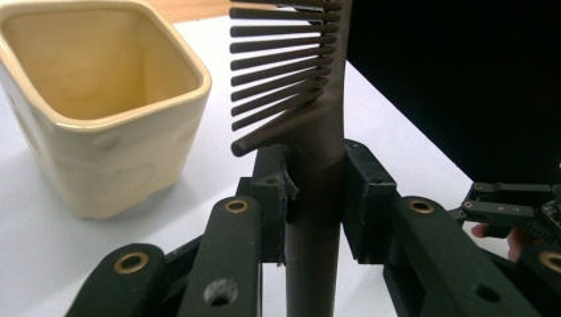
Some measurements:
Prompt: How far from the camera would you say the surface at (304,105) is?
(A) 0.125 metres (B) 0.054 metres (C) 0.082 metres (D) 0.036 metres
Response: C

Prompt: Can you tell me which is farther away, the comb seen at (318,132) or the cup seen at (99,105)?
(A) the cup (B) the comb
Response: A

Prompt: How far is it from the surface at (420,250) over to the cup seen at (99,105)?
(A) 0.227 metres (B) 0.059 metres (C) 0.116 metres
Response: A

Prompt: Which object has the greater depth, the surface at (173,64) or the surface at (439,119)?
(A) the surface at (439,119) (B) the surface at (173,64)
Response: A

